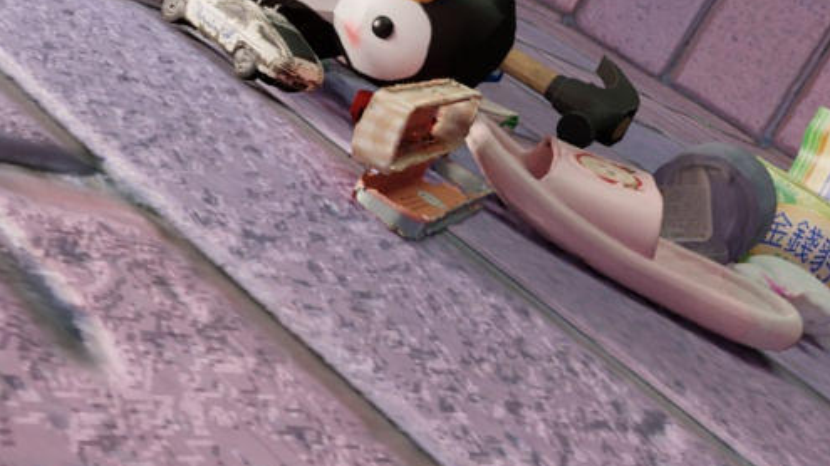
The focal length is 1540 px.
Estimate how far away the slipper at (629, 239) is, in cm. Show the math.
Opposite edges: (472, 127), (800, 338)
Actual span parallel to the image plane ≈ 22.1 cm
Apparent span = √((800 − 472)² + (338 − 127)²) = 390 px
Depth = focal length × actual span / apparent span = 1540 × 22.1 / 390 = 87.3 cm
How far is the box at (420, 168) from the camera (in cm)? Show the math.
Opposite edges: (420, 81), (420, 239)
Actual span parallel to the image plane ≈ 7.7 cm
Apparent span = 239 − 81 = 158 px
Depth = focal length × actual span / apparent span = 1540 × 7.7 / 158 = 75.1 cm
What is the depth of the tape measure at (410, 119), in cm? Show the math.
Opposite edges: (357, 107), (457, 95)
Actual span parallel to the image plane ≈ 5.8 cm
Apparent span = √((457 − 357)² + (107 − 95)²) = 101 px
Depth = focal length × actual span / apparent span = 1540 × 5.8 / 101 = 88.4 cm
